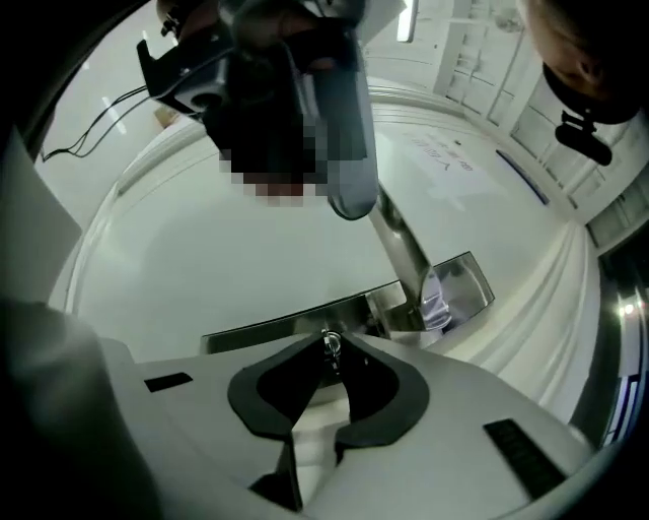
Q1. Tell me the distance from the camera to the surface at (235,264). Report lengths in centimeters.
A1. The z-distance from the camera to the surface at (235,264) is 16.6 cm.

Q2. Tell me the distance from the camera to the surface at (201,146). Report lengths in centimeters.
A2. The z-distance from the camera to the surface at (201,146) is 35.1 cm.

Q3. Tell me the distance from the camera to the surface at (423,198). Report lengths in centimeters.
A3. The z-distance from the camera to the surface at (423,198) is 20.4 cm.

